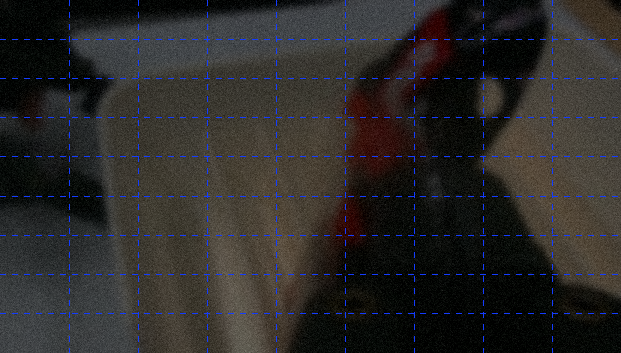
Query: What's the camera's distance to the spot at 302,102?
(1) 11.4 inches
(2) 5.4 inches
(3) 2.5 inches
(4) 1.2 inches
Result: 1
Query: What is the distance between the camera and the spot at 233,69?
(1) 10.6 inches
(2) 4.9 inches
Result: 1
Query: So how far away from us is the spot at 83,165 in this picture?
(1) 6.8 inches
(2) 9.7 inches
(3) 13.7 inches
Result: 3
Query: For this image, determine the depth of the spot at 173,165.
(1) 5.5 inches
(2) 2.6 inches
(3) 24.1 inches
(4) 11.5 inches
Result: 4
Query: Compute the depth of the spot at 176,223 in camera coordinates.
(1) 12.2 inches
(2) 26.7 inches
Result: 1
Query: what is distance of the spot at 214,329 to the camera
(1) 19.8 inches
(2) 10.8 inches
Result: 2
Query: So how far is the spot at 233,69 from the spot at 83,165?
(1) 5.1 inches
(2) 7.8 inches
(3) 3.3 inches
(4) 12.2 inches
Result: 1
